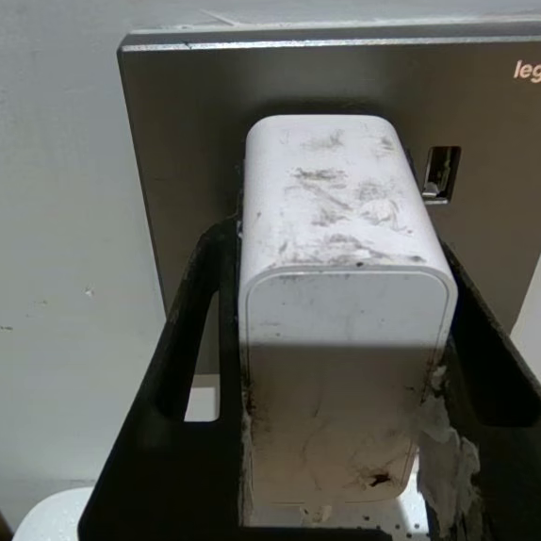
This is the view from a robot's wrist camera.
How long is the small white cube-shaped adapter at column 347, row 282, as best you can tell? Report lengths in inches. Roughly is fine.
about 3 inches
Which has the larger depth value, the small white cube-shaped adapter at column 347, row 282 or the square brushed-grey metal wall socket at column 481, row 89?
the square brushed-grey metal wall socket
